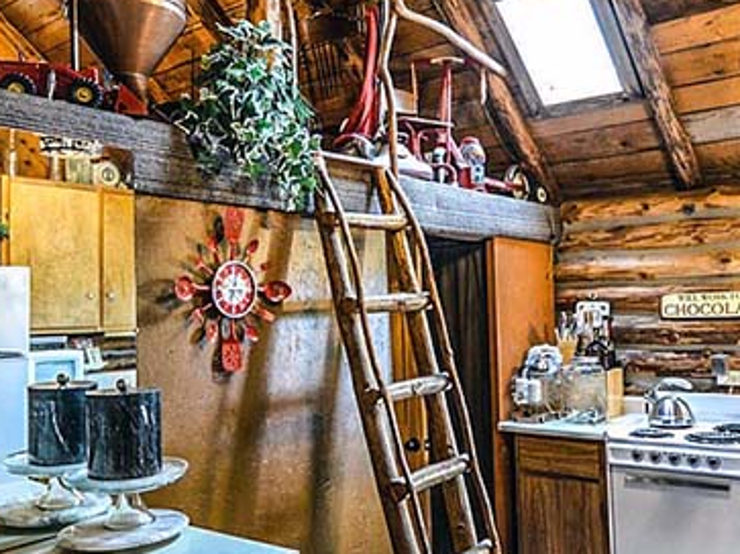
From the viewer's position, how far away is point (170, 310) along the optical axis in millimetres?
2595

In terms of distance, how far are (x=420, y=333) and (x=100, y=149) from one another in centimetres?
137

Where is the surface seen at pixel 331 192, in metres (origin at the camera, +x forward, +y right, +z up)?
(2.93, -0.14, 0.30)

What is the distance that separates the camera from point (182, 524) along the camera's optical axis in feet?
6.71

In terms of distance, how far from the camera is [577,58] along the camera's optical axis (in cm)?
412

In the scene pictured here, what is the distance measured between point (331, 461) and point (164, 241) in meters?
1.12

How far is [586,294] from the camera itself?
475 centimetres

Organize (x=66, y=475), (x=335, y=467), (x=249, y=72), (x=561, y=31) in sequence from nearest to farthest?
(x=66, y=475) → (x=249, y=72) → (x=335, y=467) → (x=561, y=31)

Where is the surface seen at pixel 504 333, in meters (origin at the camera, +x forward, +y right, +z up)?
(4.38, 0.72, -0.30)

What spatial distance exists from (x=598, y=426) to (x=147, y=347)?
2.45m

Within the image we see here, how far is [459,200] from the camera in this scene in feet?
12.9

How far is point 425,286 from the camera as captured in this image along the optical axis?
325 cm

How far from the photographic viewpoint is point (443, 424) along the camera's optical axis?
3081mm

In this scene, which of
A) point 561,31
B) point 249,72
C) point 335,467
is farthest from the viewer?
point 561,31

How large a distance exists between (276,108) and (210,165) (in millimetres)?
288

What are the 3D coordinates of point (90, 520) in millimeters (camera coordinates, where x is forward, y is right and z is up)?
(2034, -682, -596)

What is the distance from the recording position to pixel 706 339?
4.37 m

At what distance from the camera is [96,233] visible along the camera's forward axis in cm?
231

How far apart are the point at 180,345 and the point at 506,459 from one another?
2.27 m

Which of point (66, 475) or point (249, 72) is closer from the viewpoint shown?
point (66, 475)

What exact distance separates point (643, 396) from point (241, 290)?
8.90 feet

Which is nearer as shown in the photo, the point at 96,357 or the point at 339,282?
the point at 96,357

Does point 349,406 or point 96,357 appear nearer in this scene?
point 96,357
